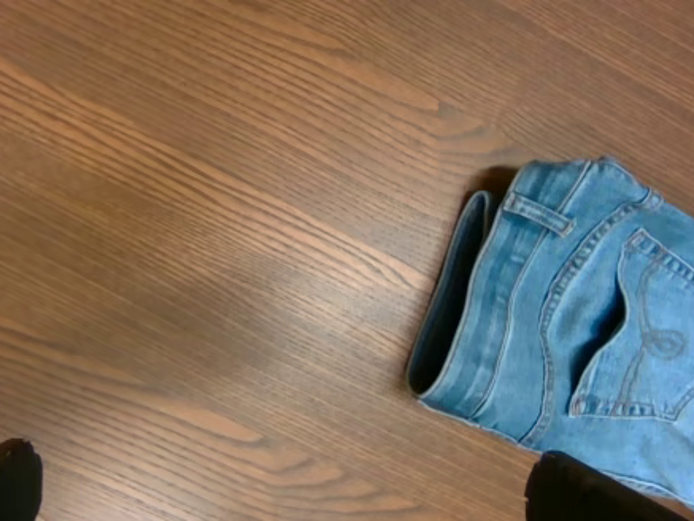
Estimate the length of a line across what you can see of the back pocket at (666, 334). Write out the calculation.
Real size: about 12.1 cm
Edges: (638, 417), (690, 266)
Size in pixels = sqrt((690 - 638)^2 + (417 - 266)^2) = 160 px
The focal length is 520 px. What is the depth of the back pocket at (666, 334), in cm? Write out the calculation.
Distance from the camera = focal length * real size / size in pixels = 520 * 12.1 / 160 = 39.3 cm
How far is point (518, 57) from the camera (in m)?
0.39
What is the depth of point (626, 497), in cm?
7.3
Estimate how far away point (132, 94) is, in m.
0.37
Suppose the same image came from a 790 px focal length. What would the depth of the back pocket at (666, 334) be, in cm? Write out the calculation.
Distance from the camera = focal length * real size / size in pixels = 790 * 12.1 / 160 = 59.7 cm
